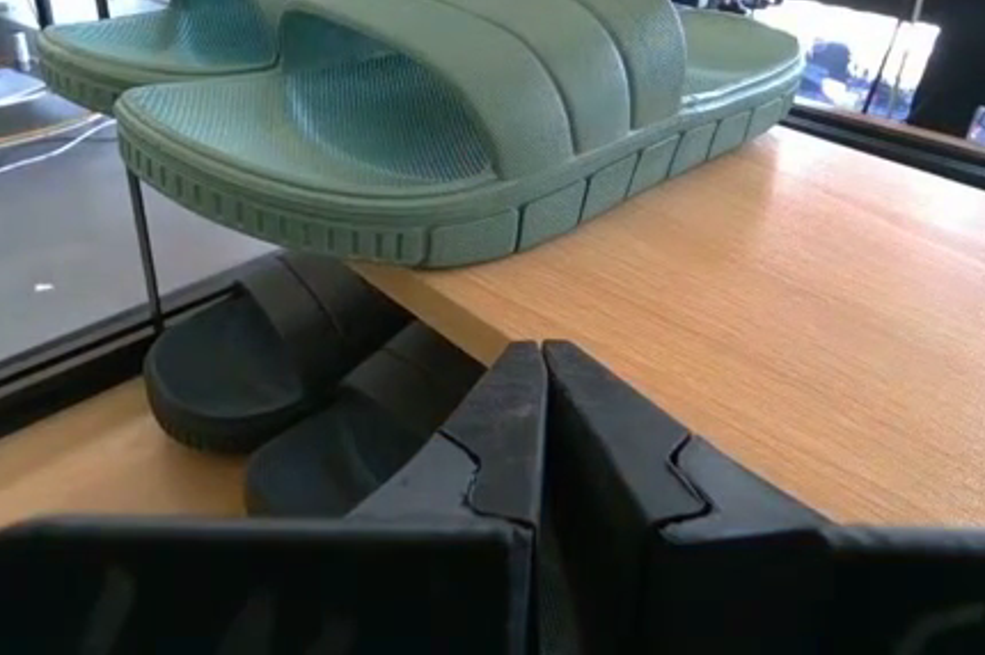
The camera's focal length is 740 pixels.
[request] How far does the arm still need to advance before the fingertips are even with the black slide located at (246, 367) in centimeters?
[reply] 18.8
[request] Need the left-right offset of the black slide located at (246, 367) wrt the fingertips. Give it in centimeters. Positive means left.
[reply] 10.9
